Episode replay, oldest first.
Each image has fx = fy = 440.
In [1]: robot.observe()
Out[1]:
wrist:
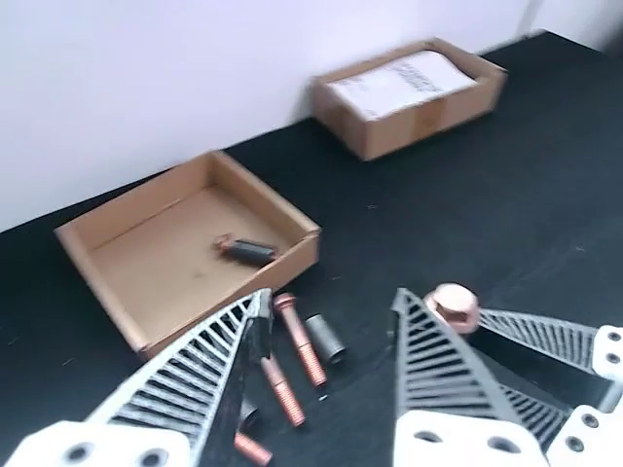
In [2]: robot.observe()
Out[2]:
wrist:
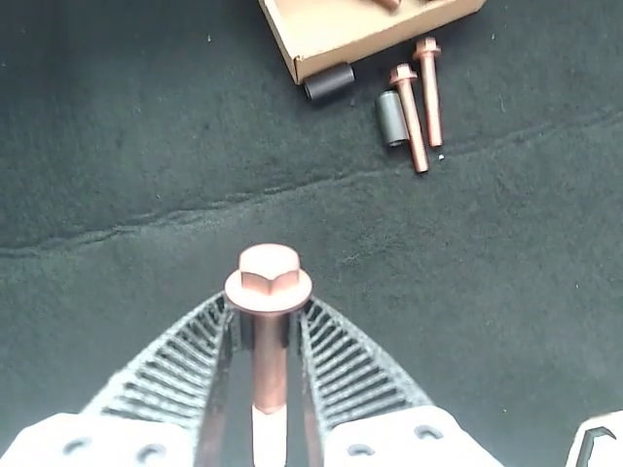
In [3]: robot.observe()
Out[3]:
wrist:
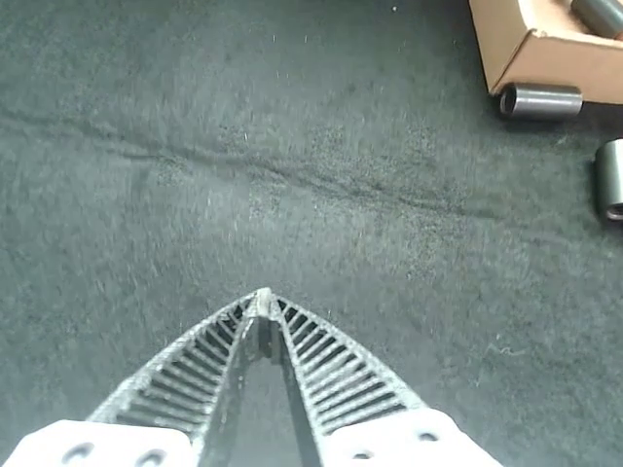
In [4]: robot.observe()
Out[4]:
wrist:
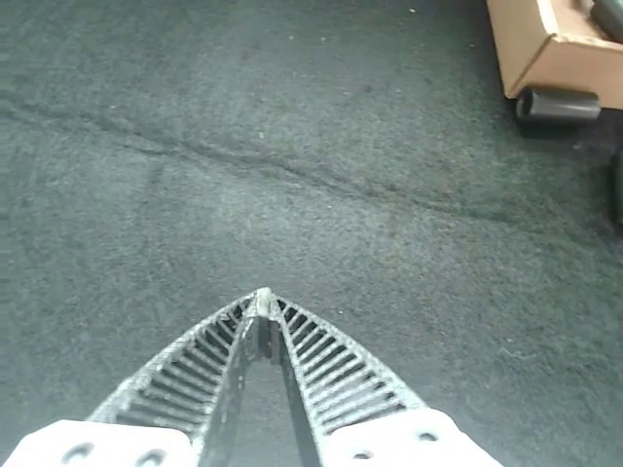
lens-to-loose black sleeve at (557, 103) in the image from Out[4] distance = 20.9 cm
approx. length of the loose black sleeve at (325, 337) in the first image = 3.8 cm
